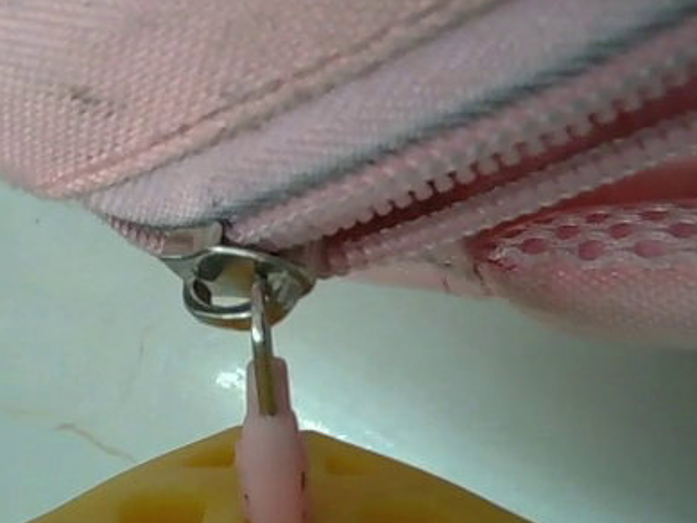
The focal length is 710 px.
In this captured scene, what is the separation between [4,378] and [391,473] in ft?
0.58

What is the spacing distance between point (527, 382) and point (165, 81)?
11.1cm

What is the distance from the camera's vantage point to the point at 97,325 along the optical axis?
197 mm

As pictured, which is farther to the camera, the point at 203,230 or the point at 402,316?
the point at 402,316

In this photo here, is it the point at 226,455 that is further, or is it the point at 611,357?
the point at 611,357

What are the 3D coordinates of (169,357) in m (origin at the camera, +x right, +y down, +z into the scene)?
(-0.048, 0.026, 0.186)

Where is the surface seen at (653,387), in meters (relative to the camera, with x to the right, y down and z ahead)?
(0.057, 0.023, 0.139)

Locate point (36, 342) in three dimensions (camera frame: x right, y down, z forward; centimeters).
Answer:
(-9.5, 2.5, 20.8)

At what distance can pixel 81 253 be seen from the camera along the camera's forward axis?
0.659ft

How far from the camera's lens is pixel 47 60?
57 mm

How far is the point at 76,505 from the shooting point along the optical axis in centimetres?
7.0

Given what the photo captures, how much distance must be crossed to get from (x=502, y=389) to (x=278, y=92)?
0.349 feet

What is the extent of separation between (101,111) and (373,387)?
0.11 metres

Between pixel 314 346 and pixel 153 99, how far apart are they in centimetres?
11.3

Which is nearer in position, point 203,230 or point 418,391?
point 203,230

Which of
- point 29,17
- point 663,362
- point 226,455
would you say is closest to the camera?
point 29,17

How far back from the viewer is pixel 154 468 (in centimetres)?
7.6

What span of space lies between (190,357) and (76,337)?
0.04 meters

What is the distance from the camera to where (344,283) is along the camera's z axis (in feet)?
0.54

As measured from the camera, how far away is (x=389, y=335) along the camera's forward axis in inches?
6.31

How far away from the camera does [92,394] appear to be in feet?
0.65

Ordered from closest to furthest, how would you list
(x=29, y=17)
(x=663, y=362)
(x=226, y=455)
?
1. (x=29, y=17)
2. (x=226, y=455)
3. (x=663, y=362)

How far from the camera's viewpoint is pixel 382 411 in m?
0.16
